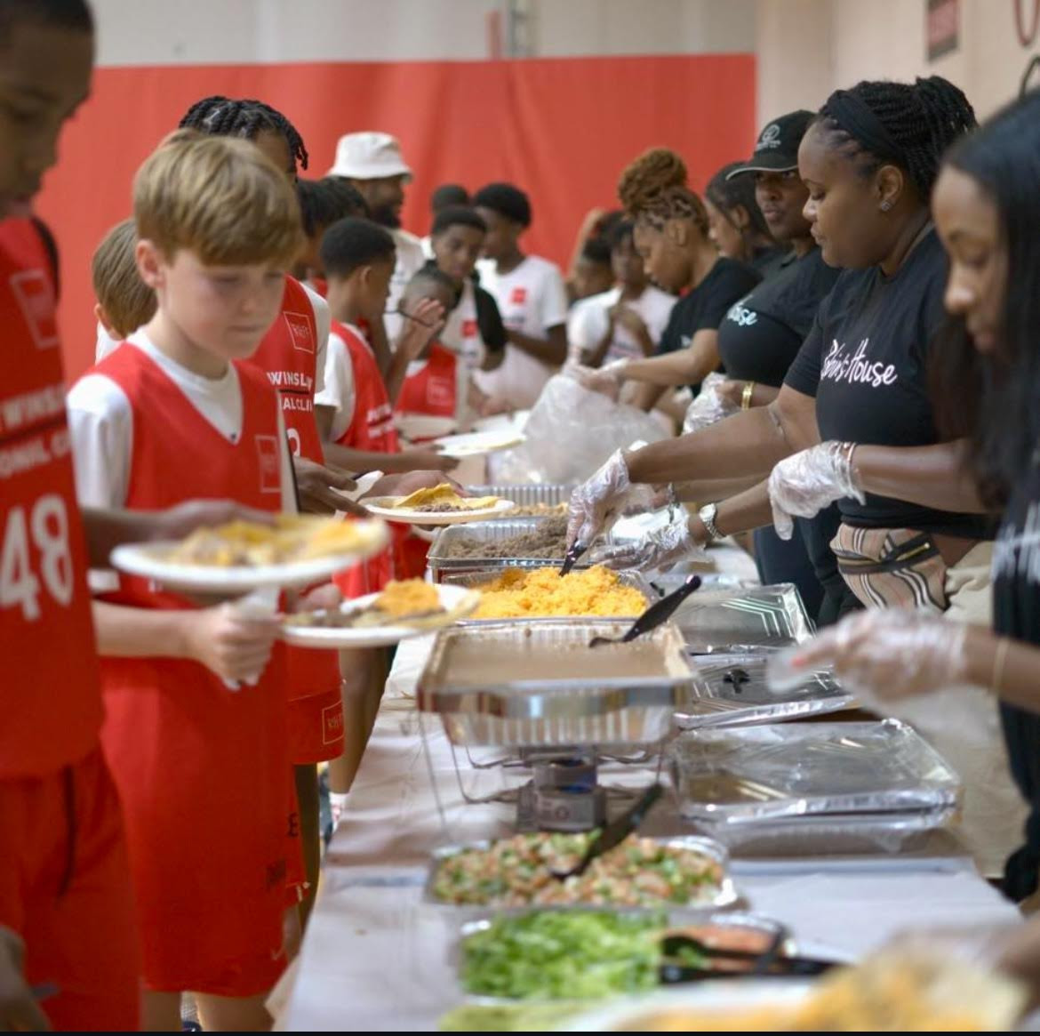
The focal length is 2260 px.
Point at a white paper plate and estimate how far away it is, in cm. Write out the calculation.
Position in the image: (243, 575)
Endpoints: (116, 567), (386, 544)
Span in the image = √((386 − 116)² + (567 − 544)²) = 271 px
Physical span ≈ 25.2 cm
Depth = focal length × physical span / span in the image = 2260 × 25.2 / 271 = 210.2 cm
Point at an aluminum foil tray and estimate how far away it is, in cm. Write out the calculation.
Position in the image: (681, 840)
Endpoints: (432, 869), (728, 871)
Span in the image = √((728 − 432)² + (871 − 869)²) = 296 px
Physical span ≈ 30.7 cm
Depth = focal length × physical span / span in the image = 2260 × 30.7 / 296 = 234.4 cm
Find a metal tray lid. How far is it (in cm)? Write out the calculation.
Position in the image: (808, 772)
Endpoints: (671, 772), (952, 770)
Span in the image = √((952 − 671)² + (772 − 770)²) = 281 px
Physical span ≈ 32.6 cm
Depth = focal length × physical span / span in the image = 2260 × 32.6 / 281 = 262.2 cm
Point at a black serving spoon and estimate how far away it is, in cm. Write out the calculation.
Position in the image: (615, 832)
Endpoints: (558, 880), (662, 786)
Span in the image = √((662 − 558)² + (880 − 786)²) = 140 px
Physical span ≈ 14.7 cm
Depth = focal length × physical span / span in the image = 2260 × 14.7 / 140 = 237.3 cm
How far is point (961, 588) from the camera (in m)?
3.033
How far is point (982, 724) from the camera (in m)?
2.313
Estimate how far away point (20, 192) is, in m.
2.152
